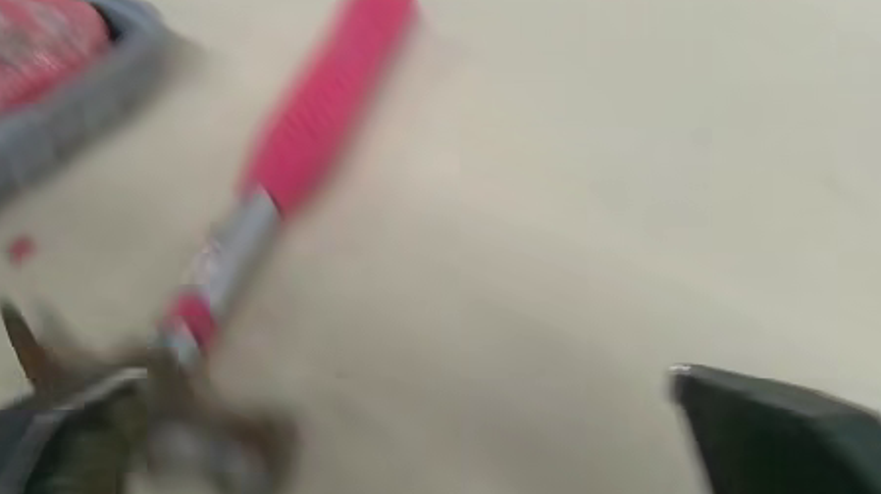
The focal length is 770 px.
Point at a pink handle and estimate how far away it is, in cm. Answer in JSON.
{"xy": [303, 140], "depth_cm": 21.7}
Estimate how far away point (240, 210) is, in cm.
20.6
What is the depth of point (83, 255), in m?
0.200
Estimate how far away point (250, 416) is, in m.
0.168
